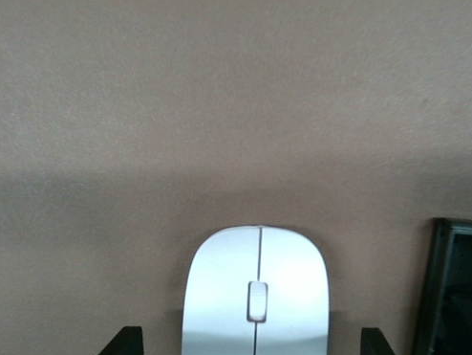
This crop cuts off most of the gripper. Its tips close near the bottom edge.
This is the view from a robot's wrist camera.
The in-plane displacement between the gripper axis and the mouse near 254,339 amounts to 0.1 in to the right and 0.7 in up.
